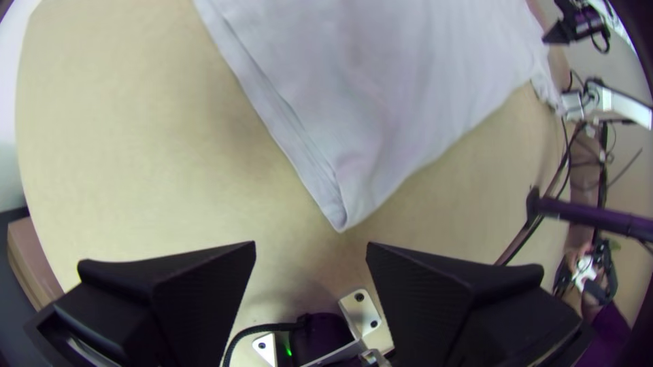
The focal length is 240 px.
Operator: Need the farther of the point at 409,331 and the point at 324,39 from the camera.
Robot: the point at 324,39
Operator: From the camera's viewpoint, is the point at 214,285 closer in than the point at 352,41? True or false?
Robot: true
Operator: I'm checking: the point at 271,242 further than 0.3 meters from the camera? True or false?
Robot: false
Operator: What's the camera depth reading for the point at 296,183?
Robot: around 0.172 meters
Operator: I want to know how far the point at 422,196 is from the camera.
Robot: around 0.194 meters
